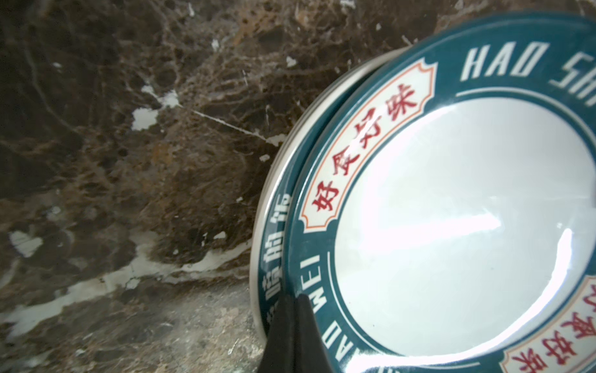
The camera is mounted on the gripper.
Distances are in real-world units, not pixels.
point <263, 217> to point <137, 360> dist - 4 in.
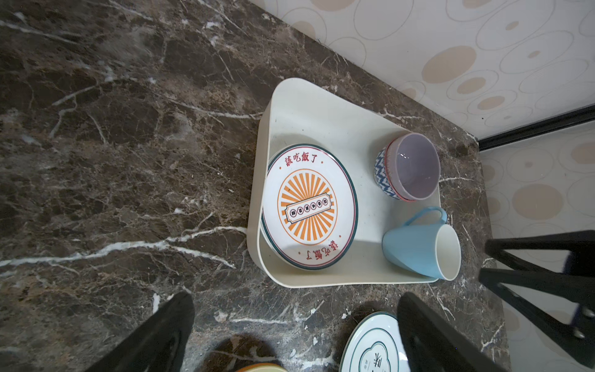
point <149, 281> to point <370, 260> dist - 14 in.
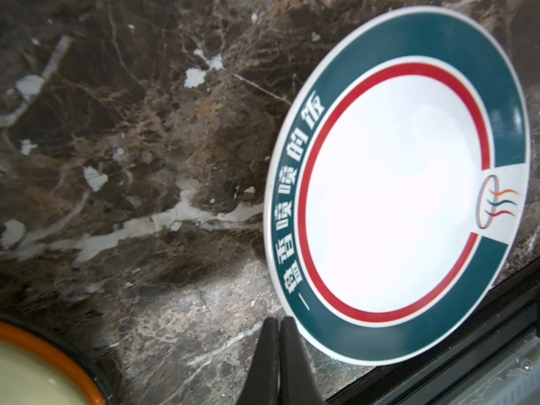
point <91, 284> to point <289, 31> dist - 6 in.
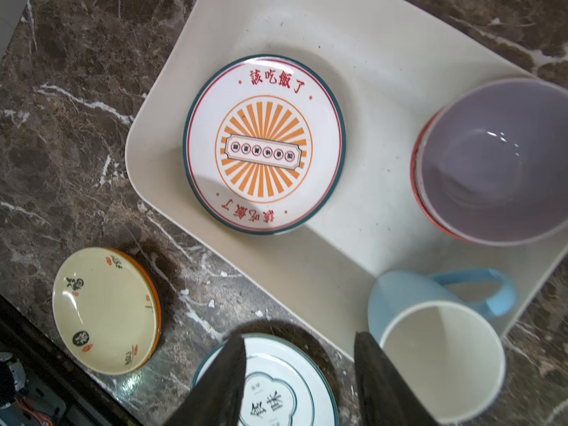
point <547, 268> to point <78, 127> dist - 21 in.
